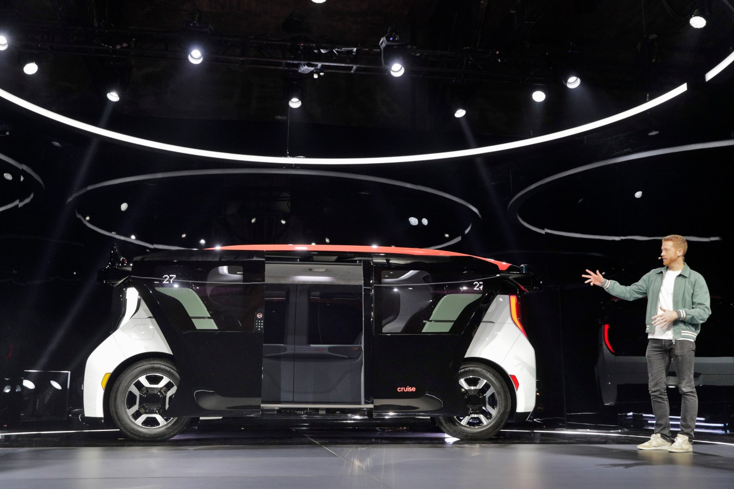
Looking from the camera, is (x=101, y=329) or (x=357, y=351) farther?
(x=101, y=329)

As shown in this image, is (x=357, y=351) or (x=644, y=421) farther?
(x=644, y=421)

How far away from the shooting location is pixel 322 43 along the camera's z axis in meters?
7.16

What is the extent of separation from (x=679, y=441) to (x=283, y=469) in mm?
2737

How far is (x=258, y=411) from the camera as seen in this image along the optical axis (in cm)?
470

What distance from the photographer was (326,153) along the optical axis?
848 centimetres

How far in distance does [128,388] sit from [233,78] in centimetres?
549

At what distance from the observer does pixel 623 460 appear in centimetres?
393

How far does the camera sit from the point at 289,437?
5305mm

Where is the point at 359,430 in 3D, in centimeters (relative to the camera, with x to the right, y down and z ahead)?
(-8, 178, 623)

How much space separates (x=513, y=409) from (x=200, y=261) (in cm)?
266

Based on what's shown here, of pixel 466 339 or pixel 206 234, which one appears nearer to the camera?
pixel 466 339

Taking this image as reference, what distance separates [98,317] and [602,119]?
6.31 meters

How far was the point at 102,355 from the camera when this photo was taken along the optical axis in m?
4.76

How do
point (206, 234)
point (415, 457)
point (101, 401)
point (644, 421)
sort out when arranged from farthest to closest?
1. point (206, 234)
2. point (644, 421)
3. point (101, 401)
4. point (415, 457)

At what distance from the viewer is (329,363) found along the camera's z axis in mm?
4883

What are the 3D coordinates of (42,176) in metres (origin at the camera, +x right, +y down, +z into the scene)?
(-3.75, -0.78, 7.47)

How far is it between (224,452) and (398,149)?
529 cm

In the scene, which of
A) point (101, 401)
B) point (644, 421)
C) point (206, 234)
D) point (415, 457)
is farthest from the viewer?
point (206, 234)

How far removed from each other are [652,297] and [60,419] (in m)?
5.85

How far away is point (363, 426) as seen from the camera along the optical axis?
21.7 feet

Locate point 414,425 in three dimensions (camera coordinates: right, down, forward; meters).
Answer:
(0.48, 1.83, 6.57)

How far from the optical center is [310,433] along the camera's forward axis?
18.8ft
